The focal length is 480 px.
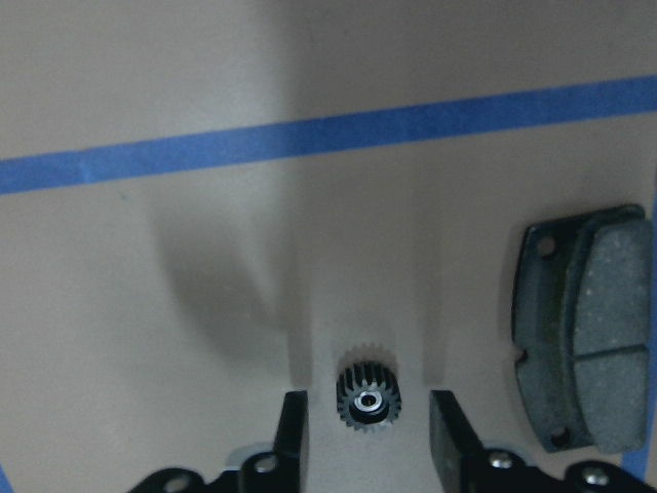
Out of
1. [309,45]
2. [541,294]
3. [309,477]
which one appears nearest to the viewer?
[309,45]

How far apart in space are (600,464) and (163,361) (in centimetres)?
12.9

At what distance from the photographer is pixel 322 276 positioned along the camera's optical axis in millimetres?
151

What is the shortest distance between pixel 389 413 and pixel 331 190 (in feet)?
0.250

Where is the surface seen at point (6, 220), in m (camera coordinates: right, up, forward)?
(-0.097, 0.008, 0.142)

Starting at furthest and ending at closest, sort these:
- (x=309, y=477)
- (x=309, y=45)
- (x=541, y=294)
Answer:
(x=309, y=477)
(x=541, y=294)
(x=309, y=45)

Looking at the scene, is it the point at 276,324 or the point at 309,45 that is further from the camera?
the point at 276,324

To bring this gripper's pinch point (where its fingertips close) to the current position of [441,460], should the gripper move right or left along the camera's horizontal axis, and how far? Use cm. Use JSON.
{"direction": "right", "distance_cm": 2.0}

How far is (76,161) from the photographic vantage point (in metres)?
0.136

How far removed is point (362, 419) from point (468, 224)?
0.073m

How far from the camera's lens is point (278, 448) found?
4.77 inches

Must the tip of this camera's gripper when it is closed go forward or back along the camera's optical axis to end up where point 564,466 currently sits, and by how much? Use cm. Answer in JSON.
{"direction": "forward", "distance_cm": 2.1}

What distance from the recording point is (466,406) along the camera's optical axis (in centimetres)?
17.0

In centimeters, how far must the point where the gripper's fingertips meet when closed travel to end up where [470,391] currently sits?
3.8

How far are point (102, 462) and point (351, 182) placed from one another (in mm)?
139

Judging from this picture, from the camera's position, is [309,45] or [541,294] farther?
[541,294]

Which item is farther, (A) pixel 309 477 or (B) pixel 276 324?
(A) pixel 309 477

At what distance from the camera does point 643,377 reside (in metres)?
0.154

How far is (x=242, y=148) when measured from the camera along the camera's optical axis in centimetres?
13.6

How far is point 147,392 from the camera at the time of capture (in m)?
0.165

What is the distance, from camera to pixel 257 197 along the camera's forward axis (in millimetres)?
141

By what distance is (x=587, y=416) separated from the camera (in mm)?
160

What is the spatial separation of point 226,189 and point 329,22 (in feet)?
0.177

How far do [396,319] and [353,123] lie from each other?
6.5 cm

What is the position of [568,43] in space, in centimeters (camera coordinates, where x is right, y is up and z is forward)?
(6.4, 5.5, 12.8)

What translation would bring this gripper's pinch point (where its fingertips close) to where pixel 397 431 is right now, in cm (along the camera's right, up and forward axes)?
(1.2, -1.0, 1.4)

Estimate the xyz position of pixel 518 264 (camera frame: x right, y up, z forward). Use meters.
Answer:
(0.059, -0.005, 0.149)
